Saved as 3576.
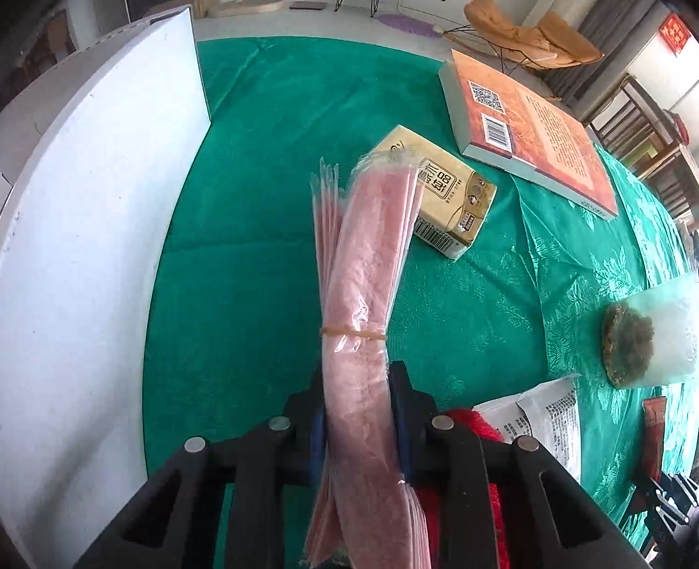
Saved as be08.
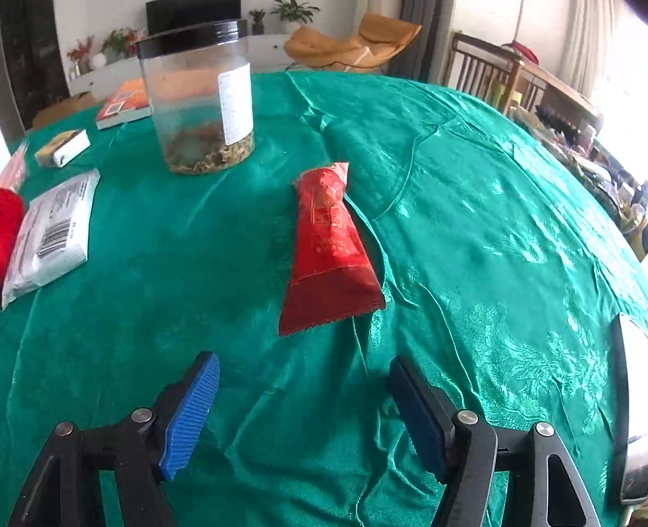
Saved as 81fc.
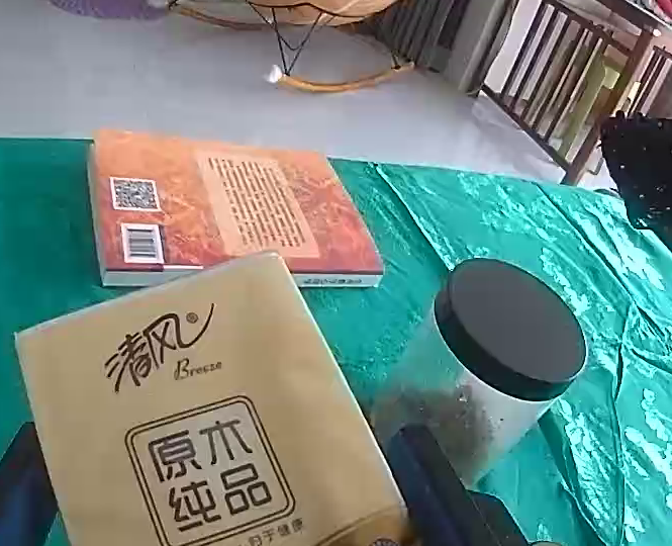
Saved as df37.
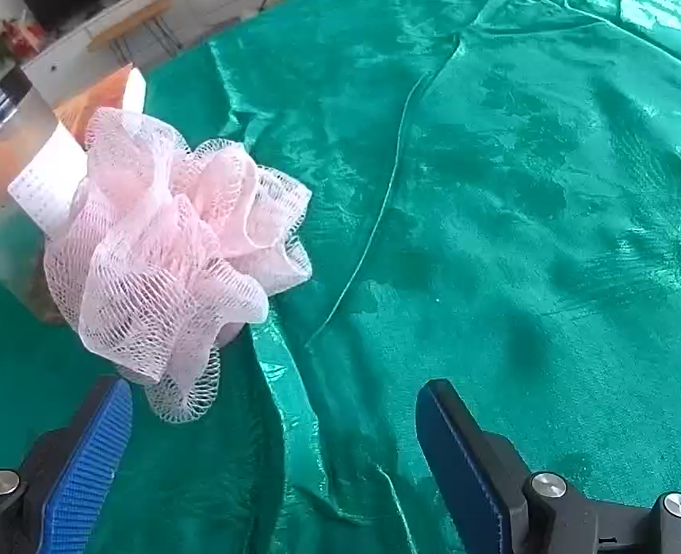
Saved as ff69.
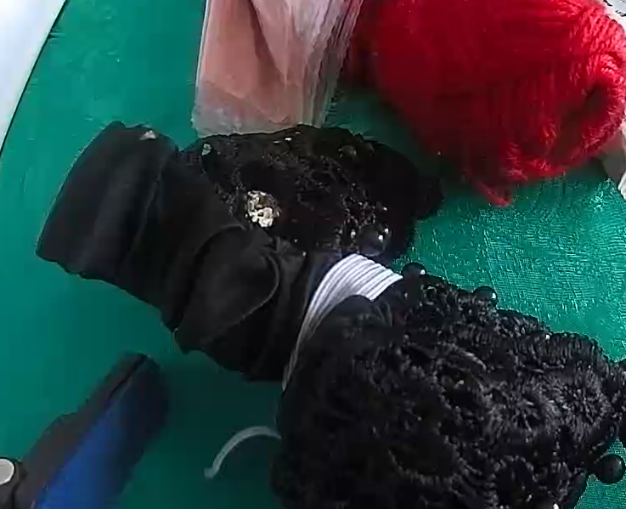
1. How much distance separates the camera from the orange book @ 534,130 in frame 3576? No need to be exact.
7 inches
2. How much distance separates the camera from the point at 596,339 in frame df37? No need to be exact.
5 inches
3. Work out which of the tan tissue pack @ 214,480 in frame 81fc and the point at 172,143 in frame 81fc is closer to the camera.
the tan tissue pack @ 214,480 in frame 81fc
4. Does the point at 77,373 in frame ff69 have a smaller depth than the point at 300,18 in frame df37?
yes
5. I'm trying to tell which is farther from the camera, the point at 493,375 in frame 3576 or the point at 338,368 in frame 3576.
the point at 493,375 in frame 3576
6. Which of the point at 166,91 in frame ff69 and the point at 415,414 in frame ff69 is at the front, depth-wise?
the point at 415,414 in frame ff69
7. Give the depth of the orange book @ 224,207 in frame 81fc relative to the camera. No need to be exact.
17 inches
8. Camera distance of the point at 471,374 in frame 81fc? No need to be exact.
11 inches
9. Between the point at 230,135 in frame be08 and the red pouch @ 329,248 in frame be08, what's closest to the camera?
the red pouch @ 329,248 in frame be08
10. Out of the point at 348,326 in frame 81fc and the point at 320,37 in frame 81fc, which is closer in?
the point at 348,326 in frame 81fc
